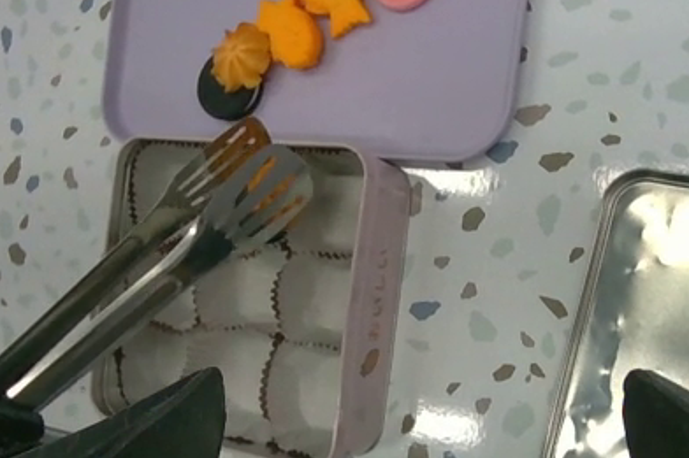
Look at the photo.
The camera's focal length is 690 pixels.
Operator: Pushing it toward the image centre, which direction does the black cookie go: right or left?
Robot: right
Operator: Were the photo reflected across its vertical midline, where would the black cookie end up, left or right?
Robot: right
